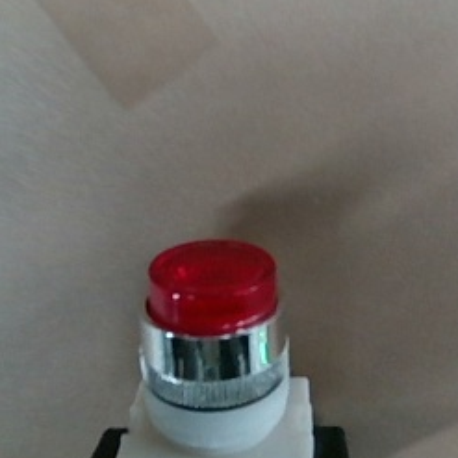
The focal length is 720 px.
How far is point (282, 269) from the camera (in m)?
0.15
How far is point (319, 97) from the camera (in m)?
0.14
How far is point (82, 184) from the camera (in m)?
0.15
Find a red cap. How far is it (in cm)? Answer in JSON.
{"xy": [212, 290], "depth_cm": 12.5}
